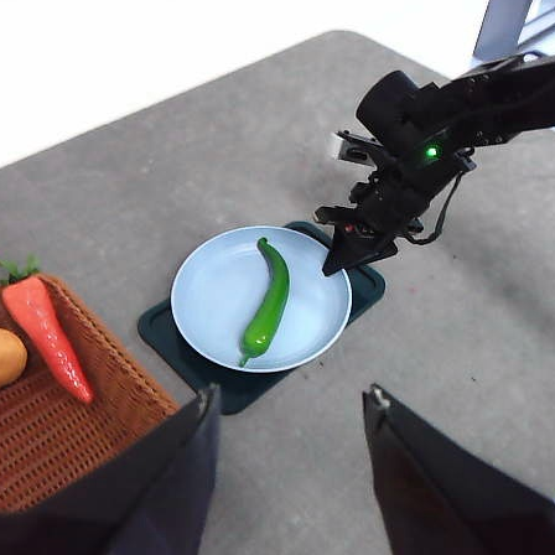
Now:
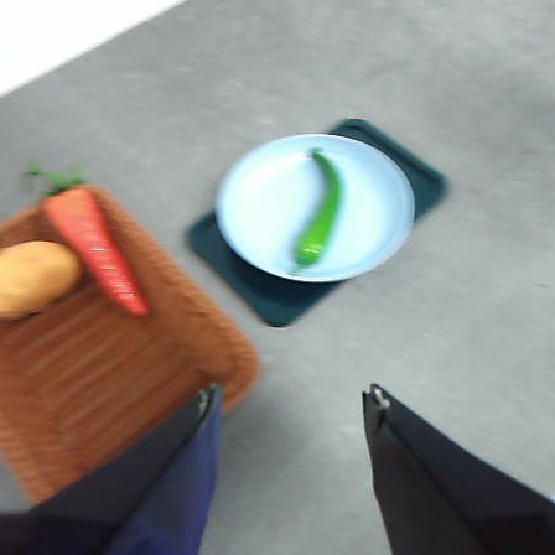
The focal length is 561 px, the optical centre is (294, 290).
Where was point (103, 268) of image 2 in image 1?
[54, 355]
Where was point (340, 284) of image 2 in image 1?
[285, 373]
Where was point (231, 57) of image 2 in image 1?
[188, 161]
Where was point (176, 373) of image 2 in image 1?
hidden
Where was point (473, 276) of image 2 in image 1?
[410, 368]
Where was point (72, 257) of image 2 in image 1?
[21, 344]
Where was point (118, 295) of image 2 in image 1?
[68, 382]
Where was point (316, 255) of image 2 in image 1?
[263, 346]
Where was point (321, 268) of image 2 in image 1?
[267, 358]
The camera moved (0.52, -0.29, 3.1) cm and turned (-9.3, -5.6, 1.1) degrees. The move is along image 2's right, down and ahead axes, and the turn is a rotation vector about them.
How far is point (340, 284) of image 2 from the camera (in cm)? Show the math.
In image 1: (285, 373)
Lens distortion: small
Corrected for the turn = (285, 373) rotated by (9.3, 5.6, -1.1) degrees = (341, 281)
Parallax in y = 281 - 284 = -3 px, too small to triangulate
Estimated depth: about 57.3 cm
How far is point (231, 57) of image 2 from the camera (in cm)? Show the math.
In image 1: (188, 161)
Lens distortion: small
Corrected for the turn = (188, 161) rotated by (9.3, 5.6, -1.1) degrees = (237, 65)
Parallax in y = 65 - 57 = 8 px, too small to triangulate
Estimated depth: about 76.4 cm
